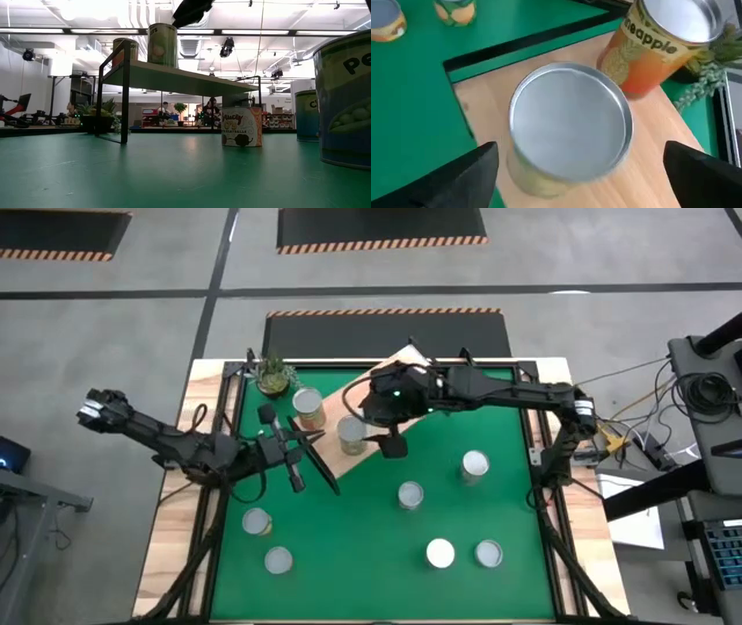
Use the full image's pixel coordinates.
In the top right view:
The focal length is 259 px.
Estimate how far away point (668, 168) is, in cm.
10.7
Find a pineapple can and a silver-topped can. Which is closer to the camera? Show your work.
Pineapple can: at (668, 26), depth ≈ 18.3 cm
Silver-topped can: at (569, 130), depth ≈ 14.7 cm
Compare the depths: 14.7 < 18.3
Closer to the camera: silver-topped can
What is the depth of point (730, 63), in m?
0.419
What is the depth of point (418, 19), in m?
0.421
